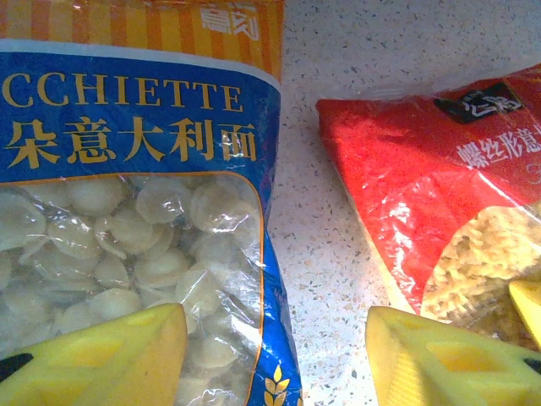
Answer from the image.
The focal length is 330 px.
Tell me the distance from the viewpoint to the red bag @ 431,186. 0.156 m.
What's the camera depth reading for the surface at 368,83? 0.217 m.
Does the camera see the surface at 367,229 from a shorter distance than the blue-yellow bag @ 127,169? No.
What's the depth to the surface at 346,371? 0.197 m.
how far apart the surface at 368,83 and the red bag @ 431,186 0.094 m.
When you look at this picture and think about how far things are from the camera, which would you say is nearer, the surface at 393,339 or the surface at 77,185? The surface at 393,339.
